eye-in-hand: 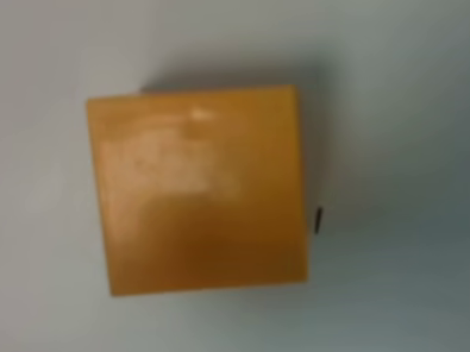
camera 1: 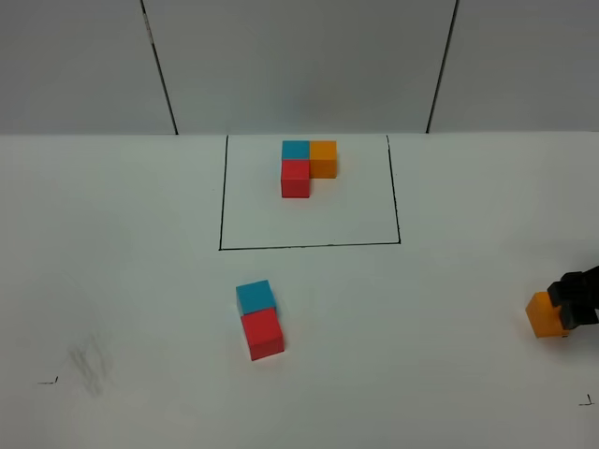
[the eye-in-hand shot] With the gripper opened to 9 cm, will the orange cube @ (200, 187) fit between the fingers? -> Yes.
